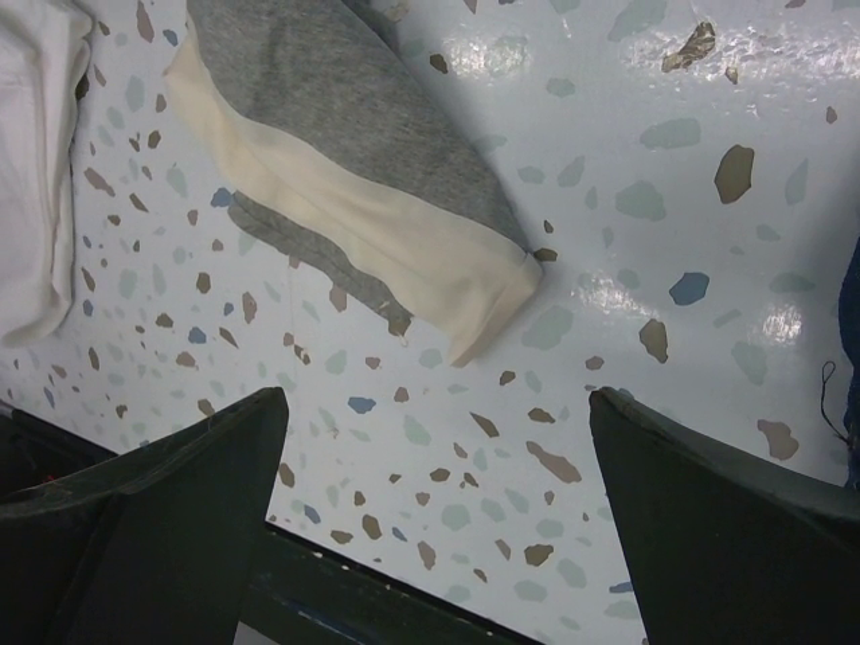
Would lifting the grey fabric seen at [261, 222] straight up in the picture leave it on the left side of the image?
A: no
B: yes
=> B
Trimming one side off the image so that the grey fabric seen at [261, 222] stays in, which side goes, the right or left?
A: left
B: right
=> B
